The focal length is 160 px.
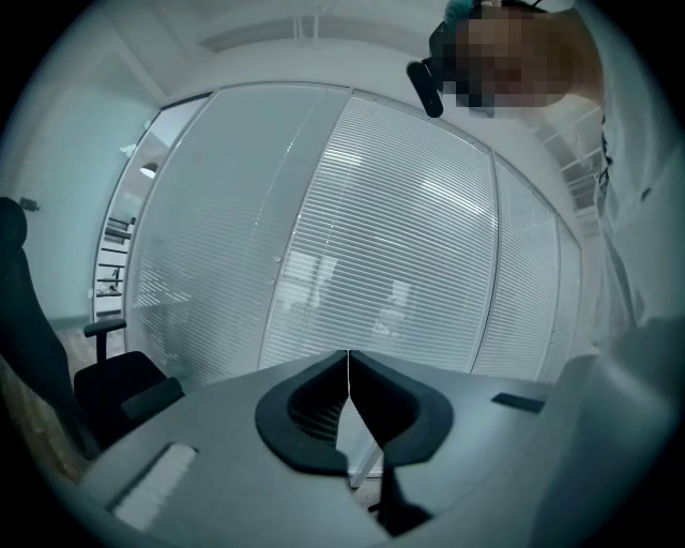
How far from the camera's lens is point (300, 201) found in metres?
0.653

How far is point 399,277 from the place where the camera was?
664mm

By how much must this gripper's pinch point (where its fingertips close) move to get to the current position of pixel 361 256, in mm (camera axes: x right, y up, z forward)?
(60, 121, 548)

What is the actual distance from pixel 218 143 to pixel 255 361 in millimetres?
1165

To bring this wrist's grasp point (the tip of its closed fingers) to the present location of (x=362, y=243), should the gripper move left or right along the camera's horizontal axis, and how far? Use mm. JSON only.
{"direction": "right", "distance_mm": 65}

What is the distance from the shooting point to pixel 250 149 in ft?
2.115

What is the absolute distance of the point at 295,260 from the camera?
63.7cm

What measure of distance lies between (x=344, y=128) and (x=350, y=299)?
878 millimetres

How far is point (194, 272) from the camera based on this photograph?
1.946 ft

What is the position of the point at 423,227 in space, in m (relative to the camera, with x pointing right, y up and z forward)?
(0.363, 0.210, 0.688)

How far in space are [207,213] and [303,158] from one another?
535mm

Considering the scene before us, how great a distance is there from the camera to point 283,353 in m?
0.611

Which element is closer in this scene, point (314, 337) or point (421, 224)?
point (314, 337)

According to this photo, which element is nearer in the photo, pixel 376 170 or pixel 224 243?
pixel 224 243

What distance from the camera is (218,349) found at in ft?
1.932

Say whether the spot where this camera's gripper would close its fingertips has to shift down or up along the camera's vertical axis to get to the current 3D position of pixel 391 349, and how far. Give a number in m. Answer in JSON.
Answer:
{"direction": "down", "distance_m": 0.279}

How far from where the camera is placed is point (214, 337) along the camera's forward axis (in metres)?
0.590

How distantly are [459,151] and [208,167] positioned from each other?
1476mm

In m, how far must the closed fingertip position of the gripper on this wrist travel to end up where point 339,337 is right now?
0.564

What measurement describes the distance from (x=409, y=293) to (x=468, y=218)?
1.767ft

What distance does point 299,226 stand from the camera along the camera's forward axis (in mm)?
646

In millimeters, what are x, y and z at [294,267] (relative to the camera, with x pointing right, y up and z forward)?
(-202, 23, 635)

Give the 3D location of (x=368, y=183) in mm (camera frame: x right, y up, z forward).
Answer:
(110, 411, 681)

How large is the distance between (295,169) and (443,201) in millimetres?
742
